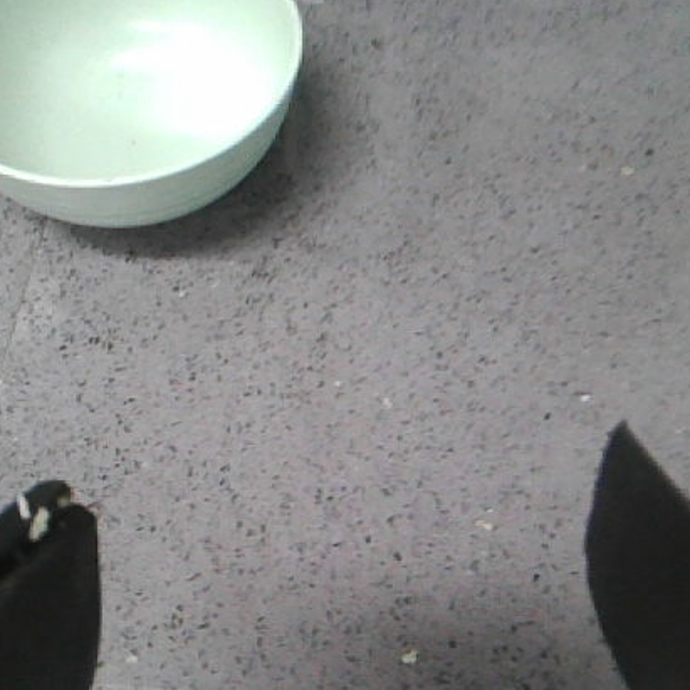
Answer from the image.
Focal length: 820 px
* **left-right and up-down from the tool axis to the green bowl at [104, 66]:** 92 mm to the left / 45 mm up
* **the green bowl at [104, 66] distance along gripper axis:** 264 mm
